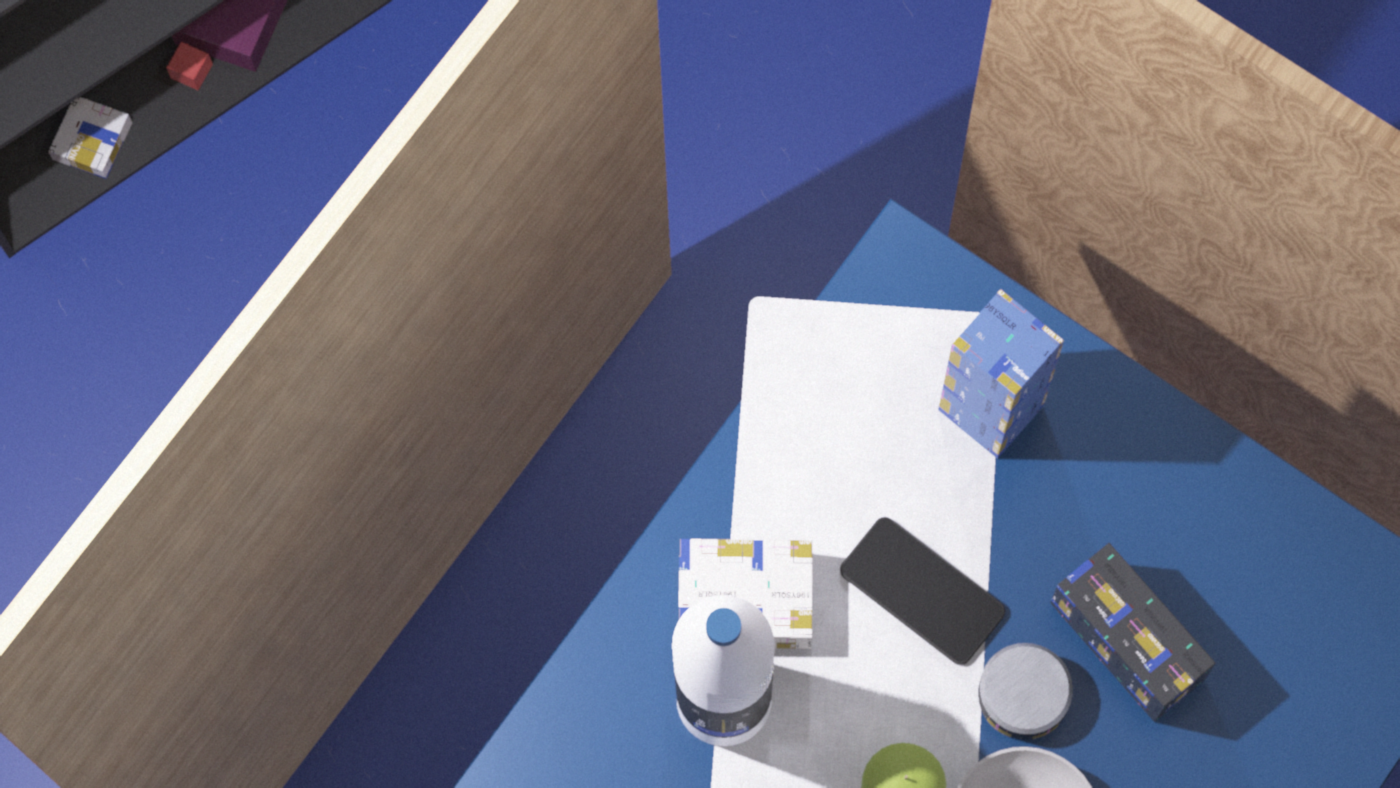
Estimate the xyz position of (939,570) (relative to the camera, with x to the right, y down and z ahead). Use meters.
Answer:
(0.224, 0.165, 3.145)

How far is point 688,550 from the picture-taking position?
3.11 meters

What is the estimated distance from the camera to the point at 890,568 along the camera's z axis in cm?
314.6

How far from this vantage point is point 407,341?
3190mm

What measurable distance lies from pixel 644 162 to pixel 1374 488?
85.7 cm

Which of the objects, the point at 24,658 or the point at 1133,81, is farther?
the point at 1133,81

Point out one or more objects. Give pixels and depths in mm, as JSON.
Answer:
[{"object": "box", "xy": [999, 373], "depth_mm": 2990}]

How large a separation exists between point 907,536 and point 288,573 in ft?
2.04

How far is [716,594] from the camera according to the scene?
10.164ft

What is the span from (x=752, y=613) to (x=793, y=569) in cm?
22.3

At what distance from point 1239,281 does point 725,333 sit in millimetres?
820

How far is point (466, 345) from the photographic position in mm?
3389

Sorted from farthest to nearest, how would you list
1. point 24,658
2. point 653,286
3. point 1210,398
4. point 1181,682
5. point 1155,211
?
point 653,286 → point 1210,398 → point 1155,211 → point 1181,682 → point 24,658

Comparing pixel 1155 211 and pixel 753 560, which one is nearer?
pixel 753 560

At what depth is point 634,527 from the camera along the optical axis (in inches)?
154.95

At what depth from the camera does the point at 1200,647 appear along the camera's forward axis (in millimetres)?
3054

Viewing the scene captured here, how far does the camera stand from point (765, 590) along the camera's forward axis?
3099 millimetres

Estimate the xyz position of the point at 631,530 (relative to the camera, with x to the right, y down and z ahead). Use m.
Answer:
(-0.080, 0.159, 3.935)
